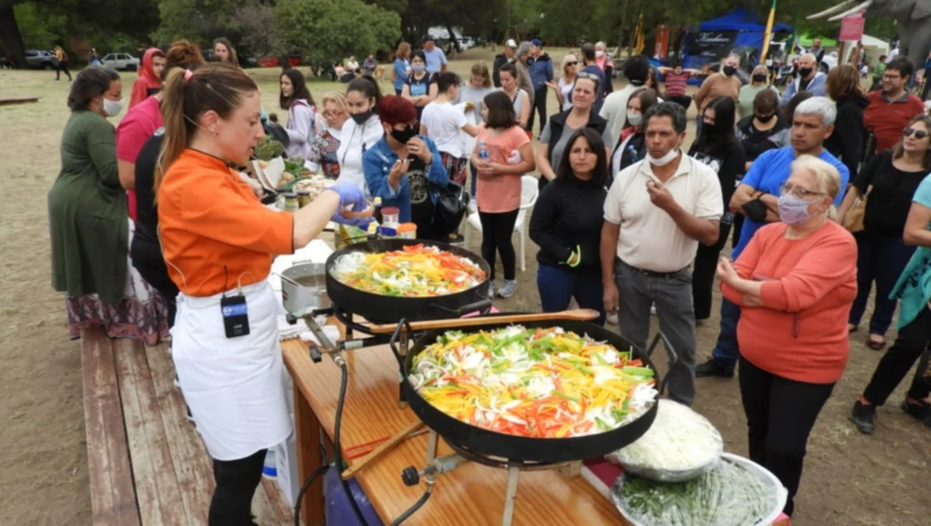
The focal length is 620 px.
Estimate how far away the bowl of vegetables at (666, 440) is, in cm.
170.9
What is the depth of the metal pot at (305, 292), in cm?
281.2
